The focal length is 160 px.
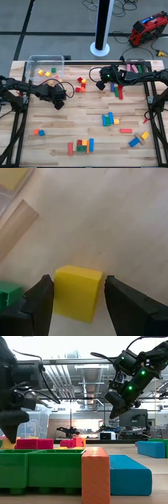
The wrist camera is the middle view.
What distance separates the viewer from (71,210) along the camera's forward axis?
12.9cm

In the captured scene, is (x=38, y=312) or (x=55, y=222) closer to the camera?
(x=38, y=312)

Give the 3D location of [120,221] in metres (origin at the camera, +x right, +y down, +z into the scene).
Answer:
(0.027, -0.023, 0.124)

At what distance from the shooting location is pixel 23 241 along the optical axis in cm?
13.8

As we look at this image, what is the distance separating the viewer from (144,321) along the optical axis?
6.3 centimetres

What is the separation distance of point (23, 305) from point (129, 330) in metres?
0.049

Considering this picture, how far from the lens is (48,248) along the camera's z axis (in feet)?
0.441

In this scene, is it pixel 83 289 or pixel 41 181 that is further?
pixel 41 181

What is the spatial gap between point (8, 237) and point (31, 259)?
0.103 ft

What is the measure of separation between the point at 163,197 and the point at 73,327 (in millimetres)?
124

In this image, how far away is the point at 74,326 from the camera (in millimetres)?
135

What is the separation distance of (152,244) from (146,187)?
0.042 meters

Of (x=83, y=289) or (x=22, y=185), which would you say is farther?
(x=22, y=185)

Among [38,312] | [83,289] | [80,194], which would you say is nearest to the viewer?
[38,312]

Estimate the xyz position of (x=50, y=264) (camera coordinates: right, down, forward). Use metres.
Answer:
(-0.030, 0.011, 0.135)

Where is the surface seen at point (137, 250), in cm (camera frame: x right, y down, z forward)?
(3.9, -0.1, 12.3)

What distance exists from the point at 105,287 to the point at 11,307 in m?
0.061

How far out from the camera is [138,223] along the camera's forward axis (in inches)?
4.79

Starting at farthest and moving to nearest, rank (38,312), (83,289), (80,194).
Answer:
1. (80,194)
2. (83,289)
3. (38,312)

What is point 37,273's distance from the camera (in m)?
0.137

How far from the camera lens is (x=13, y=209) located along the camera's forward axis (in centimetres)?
13.7

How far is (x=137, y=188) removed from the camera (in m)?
0.120
